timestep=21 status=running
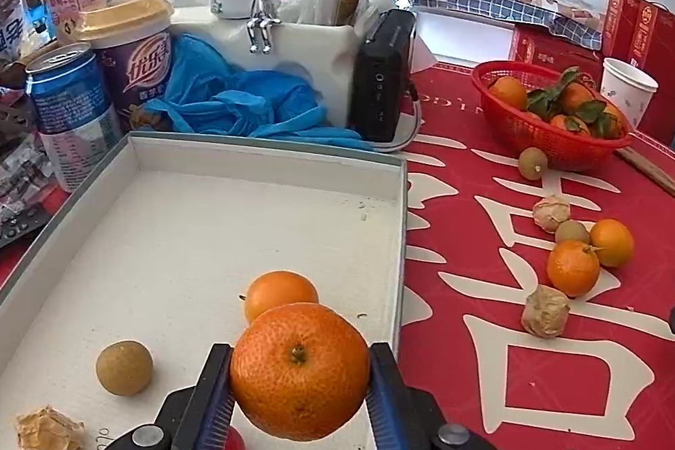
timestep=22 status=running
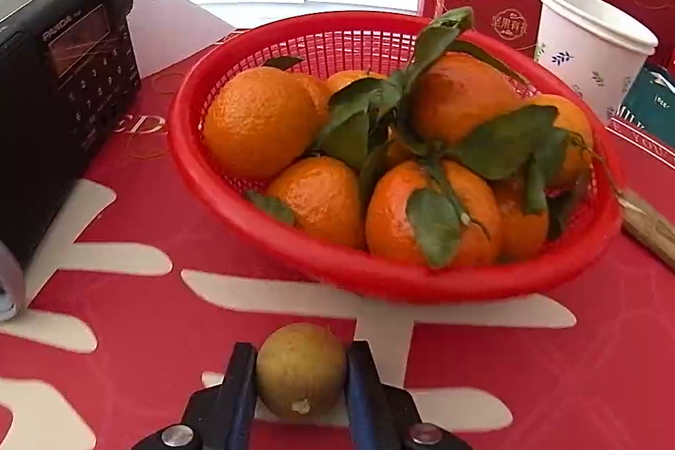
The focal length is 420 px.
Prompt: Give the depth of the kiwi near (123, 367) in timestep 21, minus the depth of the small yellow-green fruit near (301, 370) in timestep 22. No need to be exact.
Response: 7 centimeters.

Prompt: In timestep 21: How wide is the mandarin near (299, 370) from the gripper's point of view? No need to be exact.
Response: 3 centimeters.

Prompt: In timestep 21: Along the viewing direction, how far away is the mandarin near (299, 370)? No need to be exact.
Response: 10 centimeters.

